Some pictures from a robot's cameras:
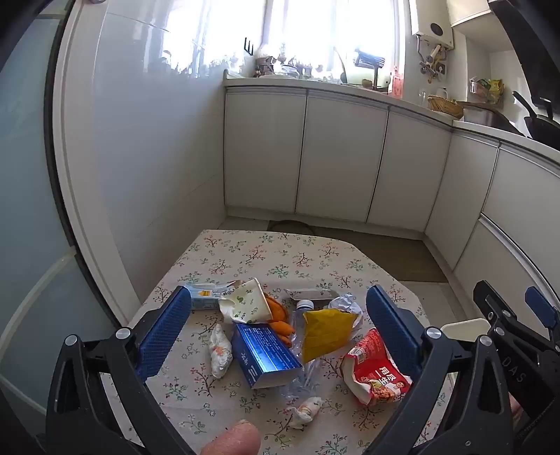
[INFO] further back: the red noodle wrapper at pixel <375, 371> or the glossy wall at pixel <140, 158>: the glossy wall
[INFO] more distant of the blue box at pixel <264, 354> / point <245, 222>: point <245, 222>
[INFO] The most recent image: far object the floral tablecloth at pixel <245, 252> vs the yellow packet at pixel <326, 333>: the floral tablecloth
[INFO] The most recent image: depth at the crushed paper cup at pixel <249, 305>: 33.8 cm
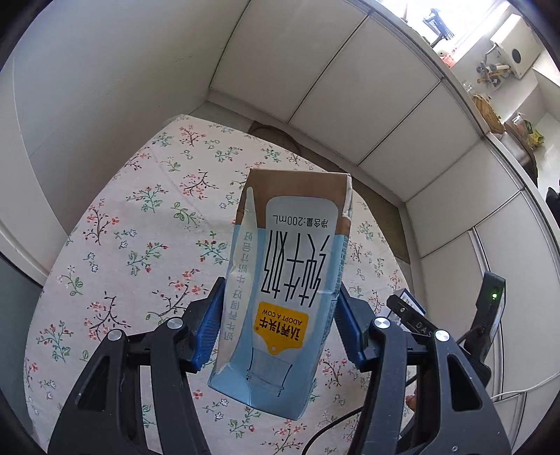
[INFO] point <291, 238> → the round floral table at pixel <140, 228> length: 21.4 cm
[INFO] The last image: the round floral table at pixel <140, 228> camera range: 22.0 cm
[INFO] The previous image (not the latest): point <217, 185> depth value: 105.2 cm
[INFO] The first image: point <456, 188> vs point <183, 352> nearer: point <183, 352>
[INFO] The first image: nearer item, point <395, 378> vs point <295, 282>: point <395, 378>
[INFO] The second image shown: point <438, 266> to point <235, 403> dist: 96.2 cm
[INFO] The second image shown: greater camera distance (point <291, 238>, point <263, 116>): point <263, 116>
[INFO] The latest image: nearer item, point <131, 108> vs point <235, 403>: point <235, 403>
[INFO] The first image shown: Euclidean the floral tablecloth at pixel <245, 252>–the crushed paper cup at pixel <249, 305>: 21.6 cm
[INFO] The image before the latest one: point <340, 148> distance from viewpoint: 96.2 cm
